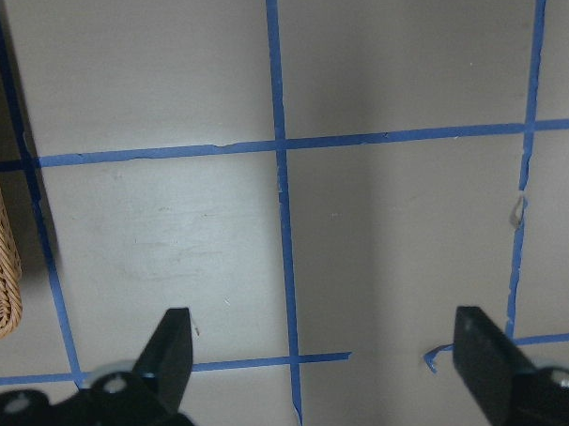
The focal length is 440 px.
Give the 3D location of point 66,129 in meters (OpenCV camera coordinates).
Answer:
(-0.199, -0.076, 0.402)

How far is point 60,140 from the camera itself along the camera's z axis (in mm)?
405

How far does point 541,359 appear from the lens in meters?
0.491

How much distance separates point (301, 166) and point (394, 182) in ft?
0.302

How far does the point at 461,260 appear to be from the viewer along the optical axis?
452 millimetres

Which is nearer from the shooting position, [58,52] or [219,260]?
[58,52]

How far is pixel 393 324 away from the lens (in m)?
0.472

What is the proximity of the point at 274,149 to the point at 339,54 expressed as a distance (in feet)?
0.337

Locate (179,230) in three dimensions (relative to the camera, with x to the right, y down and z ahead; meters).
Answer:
(-0.103, 0.017, 0.434)

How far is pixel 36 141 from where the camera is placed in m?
0.405

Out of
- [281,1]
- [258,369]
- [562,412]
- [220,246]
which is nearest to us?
[562,412]

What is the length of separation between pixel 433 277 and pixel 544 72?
0.221 meters

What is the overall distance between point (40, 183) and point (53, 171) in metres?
0.017

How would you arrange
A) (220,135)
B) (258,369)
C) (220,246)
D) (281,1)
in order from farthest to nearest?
(258,369) > (220,246) > (220,135) > (281,1)

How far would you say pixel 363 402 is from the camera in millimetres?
500

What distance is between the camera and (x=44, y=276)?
17.47 inches

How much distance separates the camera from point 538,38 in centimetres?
39.1

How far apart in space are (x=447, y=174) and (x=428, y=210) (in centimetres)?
4.0

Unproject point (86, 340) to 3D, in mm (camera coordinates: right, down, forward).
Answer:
(-209, 134, 467)

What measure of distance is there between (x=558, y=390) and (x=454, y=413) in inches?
18.87

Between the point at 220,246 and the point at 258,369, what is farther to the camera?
the point at 258,369

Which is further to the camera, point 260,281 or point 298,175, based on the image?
point 260,281

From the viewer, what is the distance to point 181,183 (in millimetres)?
420
